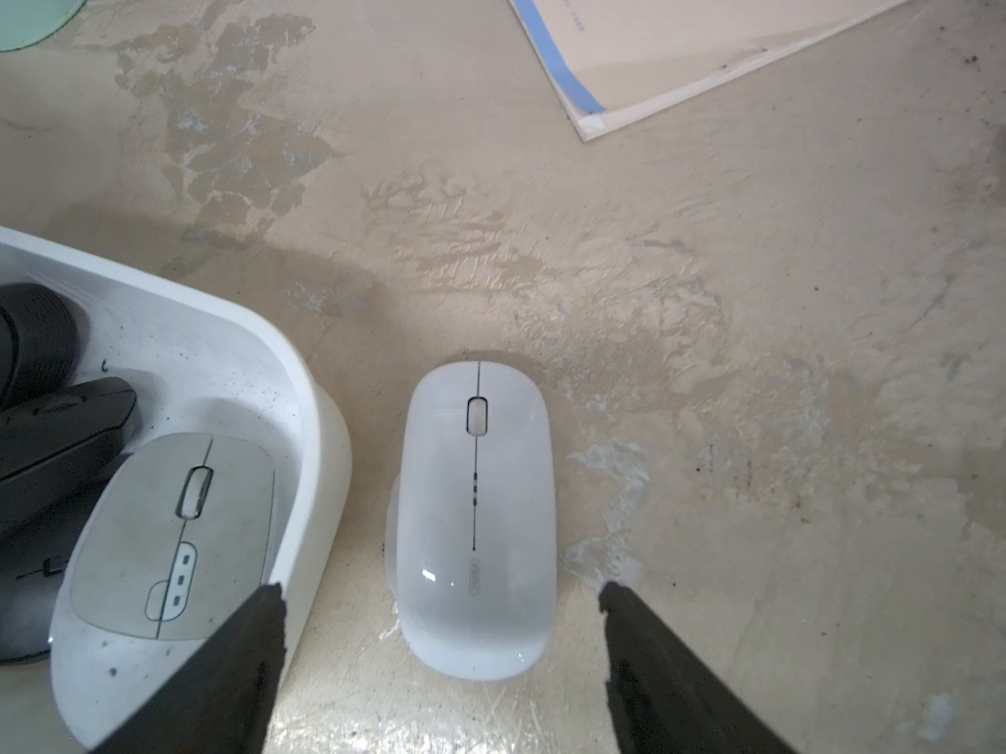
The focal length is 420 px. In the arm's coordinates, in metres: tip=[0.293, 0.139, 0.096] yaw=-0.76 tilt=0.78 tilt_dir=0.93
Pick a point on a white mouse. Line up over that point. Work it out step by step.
White mouse: at (469, 543)
Where the gripper would land: (463, 582)
Offset right in the picture ≈ 0.002 m
Offset up in the picture ≈ 0.011 m
Picture right, in the arm's axes = (cos(yaw), sin(yaw)) = (cos(-0.76), sin(-0.76)) = (0.725, -0.689)
Picture up, in the arm's axes = (-sin(yaw), cos(yaw)) = (0.689, 0.725)
Move = offset right × picture right + offset up × picture up = 0.002 × (0.725, -0.689) + 0.011 × (0.689, 0.725) = (0.009, 0.007) m
Goal = tip + move = (0.293, 0.139) + (0.009, 0.007) = (0.302, 0.146) m
Length of the move = √(0.009² + 0.007²) = 0.011 m
Already lined up (within 0.02 m)? 0.011 < 0.02, so yes
